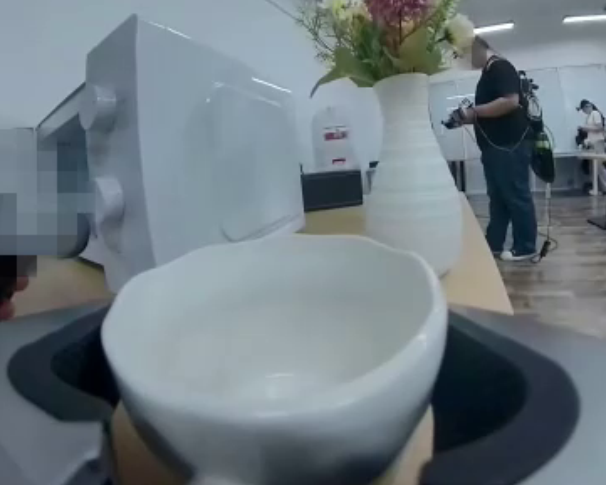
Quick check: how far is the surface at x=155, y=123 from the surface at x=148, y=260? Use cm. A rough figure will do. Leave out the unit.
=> 11
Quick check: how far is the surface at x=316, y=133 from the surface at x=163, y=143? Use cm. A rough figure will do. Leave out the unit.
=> 194
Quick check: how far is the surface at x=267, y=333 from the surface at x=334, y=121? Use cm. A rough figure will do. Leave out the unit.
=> 202
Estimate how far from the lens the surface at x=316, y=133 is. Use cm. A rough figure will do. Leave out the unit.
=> 192
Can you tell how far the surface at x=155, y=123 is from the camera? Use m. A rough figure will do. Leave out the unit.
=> 0.15
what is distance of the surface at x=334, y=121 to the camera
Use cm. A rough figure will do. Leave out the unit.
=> 185
